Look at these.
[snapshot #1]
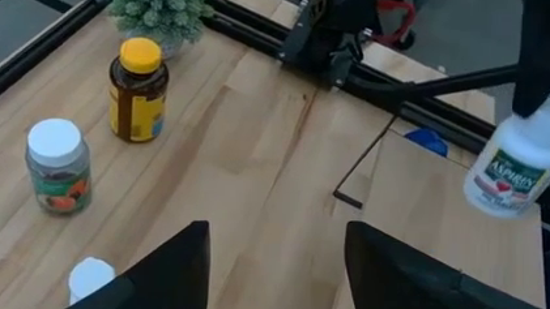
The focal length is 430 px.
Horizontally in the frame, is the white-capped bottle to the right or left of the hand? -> right
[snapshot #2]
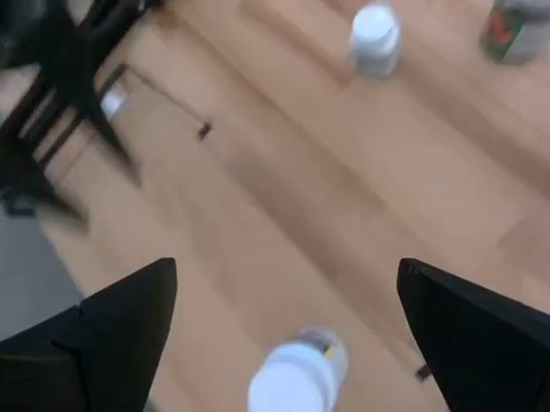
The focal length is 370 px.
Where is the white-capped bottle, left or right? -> right
